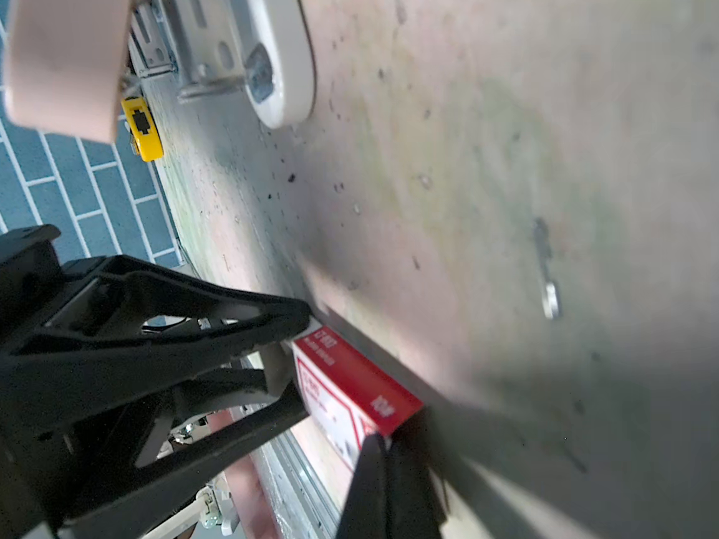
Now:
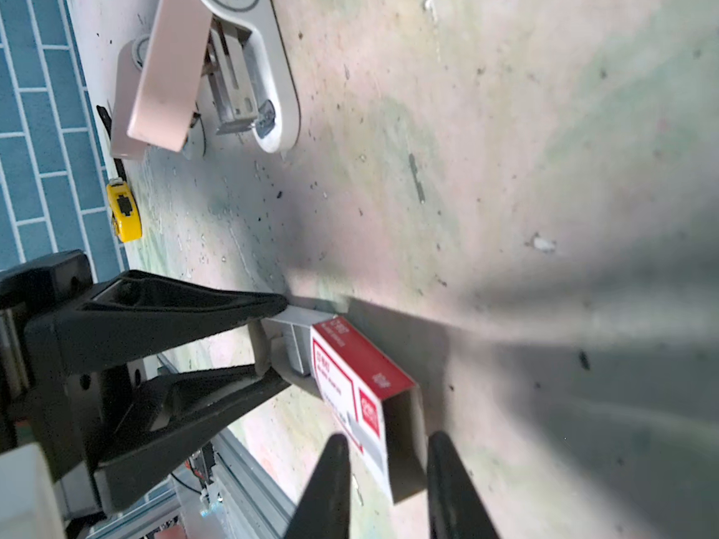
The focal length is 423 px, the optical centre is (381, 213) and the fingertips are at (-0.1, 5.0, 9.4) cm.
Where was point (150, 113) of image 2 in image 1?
[32, 89]
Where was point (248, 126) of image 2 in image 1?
[234, 86]
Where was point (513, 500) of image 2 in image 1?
out of view
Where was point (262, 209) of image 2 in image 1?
[272, 185]
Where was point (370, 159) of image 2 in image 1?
[440, 188]
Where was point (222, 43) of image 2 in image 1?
out of view
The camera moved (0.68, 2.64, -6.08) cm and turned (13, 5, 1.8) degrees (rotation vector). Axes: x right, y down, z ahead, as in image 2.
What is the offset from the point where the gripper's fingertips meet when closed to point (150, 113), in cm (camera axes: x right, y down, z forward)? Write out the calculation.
Match in image 1: (32, 89)
Lens distortion: small
With the camera's turn undone = (32, 89) rotated by (-13, -5, -1.8) degrees = (-22, 195)
Disparity in x = -22 - 150 = -172 px
Pixels from centre = -22 - 381 = -403 px
Depth = (focal length · move right - pixels from centre · move ahead) / disparity = (423 · 0.68 - (-403) · (-6.08)) / (-172) = (287.64 - 2450.24) / (-172) = -2162.6 / (-172) = 12.6 cm
Right of the camera ≈ -6.9 cm
Down from the camera ≈ -2.8 cm
From the fingertips = (right, down, depth) - fingertips = (-6.9, -2.8, 12.6) - (-0.1, 5.0, 9.4) = (-6.8, -7.8, 3.2) cm
Between the fingers? no
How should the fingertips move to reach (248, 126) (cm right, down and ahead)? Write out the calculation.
Match in image 1: (234, 86)
Lens distortion: small
With the camera's turn undone = (234, 86) rotated by (-13, -5, -1.8) degrees = (196, 188)
Disparity in y = 188 - 126 = 62 px
Pixels from centre = 188 - 213 = -25 px
Depth = (focal length · move down - pixels from centre · move ahead) / disparity = (423 · 2.64 - (-25) · (-6.08)) / 62 = (1116.72 - 152) / 62 = 964.72 / 62 = 15.6 cm
Right of the camera ≈ -4.9 cm
Down from the camera ≈ -3.0 cm
From the fingertips = (right, down, depth) - fingertips = (-4.9, -3.0, 15.6) - (-0.1, 5.0, 9.4) = (-4.8, -8.0, 6.2) cm
Between the fingers? no
